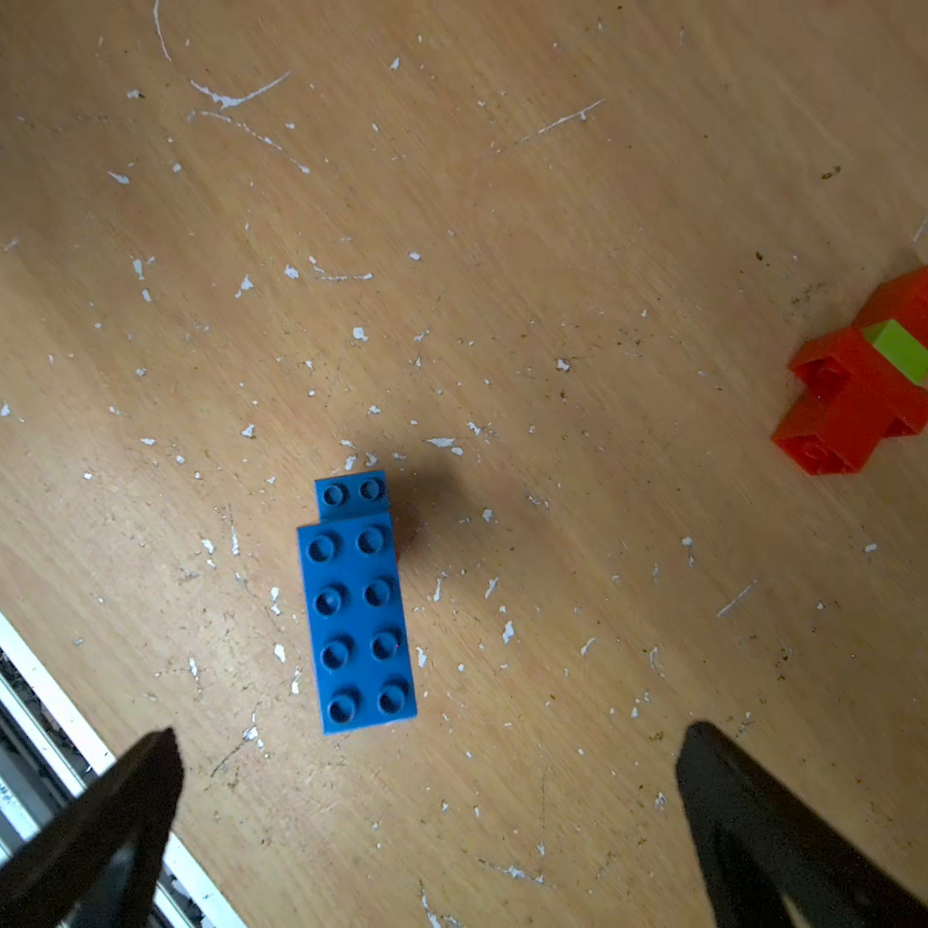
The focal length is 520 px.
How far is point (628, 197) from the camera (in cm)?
30.4
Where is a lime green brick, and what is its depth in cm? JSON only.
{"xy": [888, 336], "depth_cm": 27.6}
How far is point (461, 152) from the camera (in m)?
0.299
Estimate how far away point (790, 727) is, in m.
0.293
